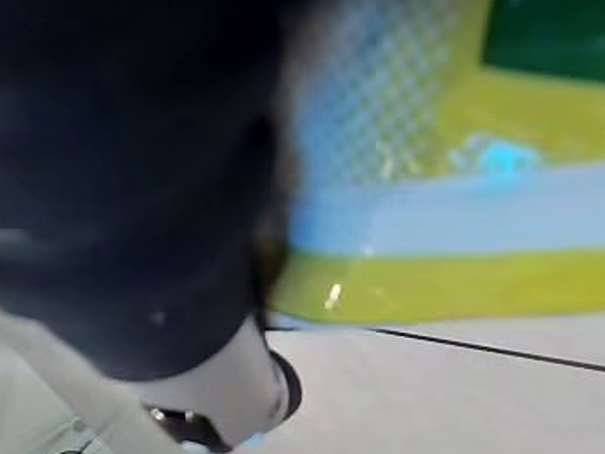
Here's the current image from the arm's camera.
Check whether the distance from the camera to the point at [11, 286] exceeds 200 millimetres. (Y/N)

N.

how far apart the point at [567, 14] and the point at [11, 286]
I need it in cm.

It's about 8.7 centimetres.

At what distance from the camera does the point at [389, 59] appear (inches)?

About 2.9 inches from the camera.

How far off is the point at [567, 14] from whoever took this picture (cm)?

Maybe 6.0 centimetres.

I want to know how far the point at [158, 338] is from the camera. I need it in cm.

Somewhere near 9.5 centimetres.

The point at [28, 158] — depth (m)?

Somewhere near 0.071 metres.

